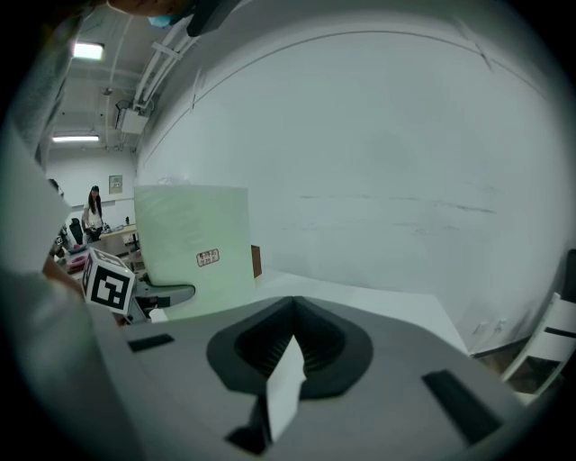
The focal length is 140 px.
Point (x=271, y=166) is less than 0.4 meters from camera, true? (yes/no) no
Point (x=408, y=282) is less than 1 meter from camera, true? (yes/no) yes
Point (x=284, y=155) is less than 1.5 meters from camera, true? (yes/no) yes
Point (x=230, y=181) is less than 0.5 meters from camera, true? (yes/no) no
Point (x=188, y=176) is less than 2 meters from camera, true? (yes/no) yes
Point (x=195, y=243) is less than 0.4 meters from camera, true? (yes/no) yes
